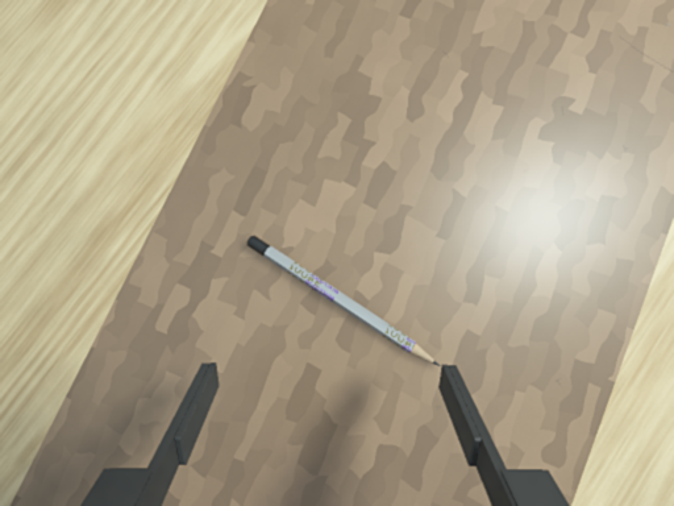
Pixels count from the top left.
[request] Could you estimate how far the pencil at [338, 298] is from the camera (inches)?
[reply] 7.7 inches
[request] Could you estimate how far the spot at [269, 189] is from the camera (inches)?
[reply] 8.3 inches
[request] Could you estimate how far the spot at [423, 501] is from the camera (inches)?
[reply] 7.3 inches
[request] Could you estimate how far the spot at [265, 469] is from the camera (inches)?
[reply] 7.6 inches
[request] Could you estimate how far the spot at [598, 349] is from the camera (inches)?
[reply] 7.6 inches
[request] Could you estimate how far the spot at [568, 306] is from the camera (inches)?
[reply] 7.7 inches
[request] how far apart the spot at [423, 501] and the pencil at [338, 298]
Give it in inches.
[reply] 4.4 inches
